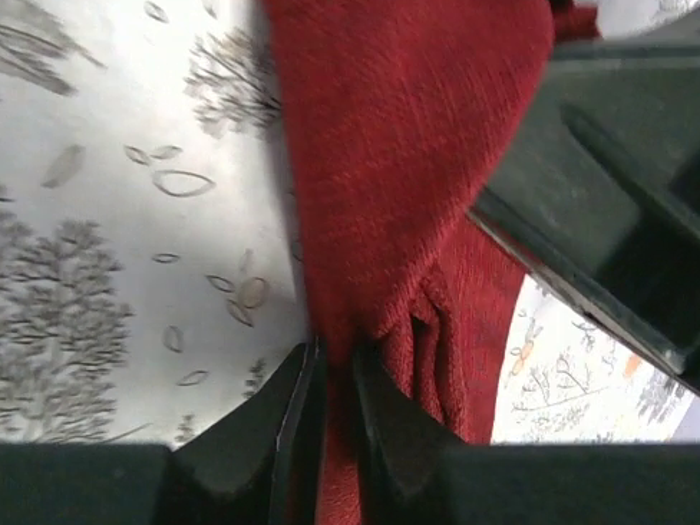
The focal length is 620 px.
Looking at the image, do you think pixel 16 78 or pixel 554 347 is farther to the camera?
pixel 554 347

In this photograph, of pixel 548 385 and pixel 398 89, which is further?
pixel 548 385

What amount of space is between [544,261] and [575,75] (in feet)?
0.11

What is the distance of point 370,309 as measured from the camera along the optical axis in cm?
12.5

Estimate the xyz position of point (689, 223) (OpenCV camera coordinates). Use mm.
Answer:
(62, -7, 114)

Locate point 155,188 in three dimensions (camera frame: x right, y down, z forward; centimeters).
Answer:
(-3.2, -1.2, 10.3)

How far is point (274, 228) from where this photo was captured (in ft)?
0.41

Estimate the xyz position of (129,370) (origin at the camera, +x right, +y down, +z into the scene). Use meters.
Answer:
(-0.041, 0.020, 0.114)

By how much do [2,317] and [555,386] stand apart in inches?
10.73

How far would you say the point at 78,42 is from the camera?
8.5 centimetres

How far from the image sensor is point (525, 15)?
10.6cm

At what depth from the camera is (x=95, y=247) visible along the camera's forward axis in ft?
0.33

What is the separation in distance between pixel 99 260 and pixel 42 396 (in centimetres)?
2.6

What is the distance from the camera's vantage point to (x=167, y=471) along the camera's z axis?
39 mm

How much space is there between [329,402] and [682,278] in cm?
7.6

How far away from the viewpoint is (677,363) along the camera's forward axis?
117mm

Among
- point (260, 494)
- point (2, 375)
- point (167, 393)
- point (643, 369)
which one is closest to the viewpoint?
point (260, 494)

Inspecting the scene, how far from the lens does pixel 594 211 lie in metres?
0.12

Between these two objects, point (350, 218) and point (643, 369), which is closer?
point (350, 218)

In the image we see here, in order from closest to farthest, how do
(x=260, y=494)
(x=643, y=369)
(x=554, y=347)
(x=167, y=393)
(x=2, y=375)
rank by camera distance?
1. (x=260, y=494)
2. (x=2, y=375)
3. (x=167, y=393)
4. (x=554, y=347)
5. (x=643, y=369)

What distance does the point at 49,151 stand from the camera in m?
0.09

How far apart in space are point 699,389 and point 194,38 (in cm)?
11.0
